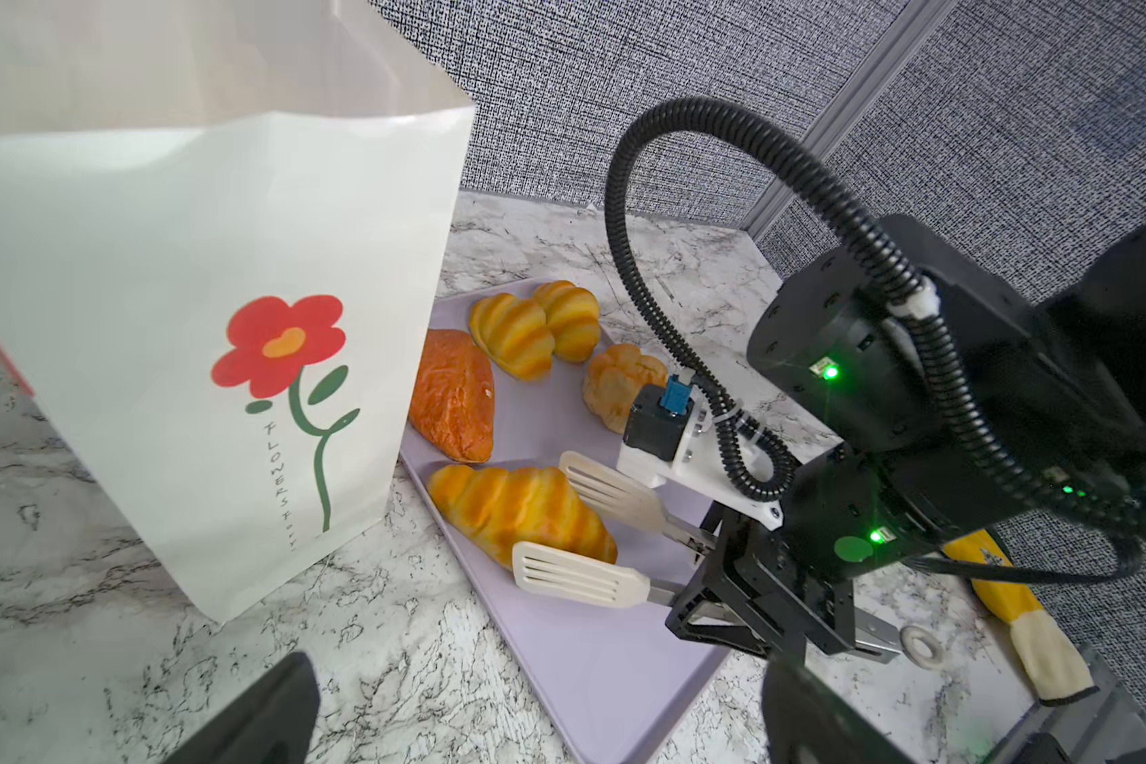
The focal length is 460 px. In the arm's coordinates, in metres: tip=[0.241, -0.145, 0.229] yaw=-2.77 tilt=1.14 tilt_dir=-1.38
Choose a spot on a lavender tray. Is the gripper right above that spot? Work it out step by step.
Lavender tray: pixel (568, 650)
Spot straight below the gripper: (390, 744)
Offset right in the image ≈ 0.113 m
Offset up in the image ≈ 0.053 m
Image right, in the arm's axes = (cos(yaw), sin(yaw)) = (cos(-2.77), sin(-2.77)) = (-0.932, -0.363)
Image up, in the arm's axes = (-sin(yaw), cos(yaw)) = (0.363, -0.932)
Move = offset right × image right + offset up × image up = 0.113 × (-0.932, -0.363) + 0.053 × (0.363, -0.932) = (-0.086, -0.090) m
New position = tip + move = (0.241, -0.145) + (-0.086, -0.090) = (0.155, -0.235) m
Length of the move = √((-0.086)² + (-0.090)²) = 0.124 m
Lined up (within 0.02 m)? 0.124 ≥ 0.02, so no
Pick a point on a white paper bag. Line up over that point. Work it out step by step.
White paper bag: pixel (181, 283)
Spot straight below the gripper: (390, 744)
Offset right in the image ≈ -0.086 m
Offset up in the image ≈ 0.066 m
Image right, in the arm's axes = (cos(yaw), sin(yaw)) = (cos(-2.77), sin(-2.77)) = (-0.932, -0.363)
Image up, in the arm's axes = (-sin(yaw), cos(yaw)) = (0.363, -0.932)
Move = offset right × image right + offset up × image up = -0.086 × (-0.932, -0.363) + 0.066 × (0.363, -0.932) = (0.104, -0.030) m
New position = tip + move = (0.241, -0.145) + (0.104, -0.030) = (0.345, -0.175) m
Length of the move = √(0.104² + (-0.030)²) = 0.108 m
Lined up before the move (within 0.02 m)? 0.108 ≥ 0.02, so no
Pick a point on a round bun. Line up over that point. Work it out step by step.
Round bun: pixel (622, 382)
Spot straight below the gripper: (390, 744)
Offset right in the image ≈ 0.156 m
Offset up in the image ≈ 0.257 m
Image right, in the arm's axes = (cos(yaw), sin(yaw)) = (cos(-2.77), sin(-2.77)) = (-0.932, -0.363)
Image up, in the arm's axes = (-sin(yaw), cos(yaw)) = (0.363, -0.932)
Move = offset right × image right + offset up × image up = 0.156 × (-0.932, -0.363) + 0.257 × (0.363, -0.932) = (-0.052, -0.296) m
New position = tip + move = (0.241, -0.145) + (-0.052, -0.296) = (0.189, -0.441) m
Length of the move = √((-0.052)² + (-0.296)²) = 0.301 m
Lined up before the move (within 0.02 m)? 0.301 ≥ 0.02, so no
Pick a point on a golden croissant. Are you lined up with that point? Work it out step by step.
Golden croissant: pixel (520, 504)
Spot straight below the gripper: (390, 744)
Offset right in the image ≈ 0.057 m
Offset up in the image ≈ 0.124 m
Image right, in the arm's axes = (cos(yaw), sin(yaw)) = (cos(-2.77), sin(-2.77)) = (-0.932, -0.363)
Image up, in the arm's axes = (-sin(yaw), cos(yaw)) = (0.363, -0.932)
Move = offset right × image right + offset up × image up = 0.057 × (-0.932, -0.363) + 0.124 × (0.363, -0.932) = (-0.008, -0.136) m
New position = tip + move = (0.241, -0.145) + (-0.008, -0.136) = (0.233, -0.281) m
Length of the move = √((-0.008)² + (-0.136)²) = 0.136 m
Lined up (within 0.02 m)? 0.136 ≥ 0.02, so no
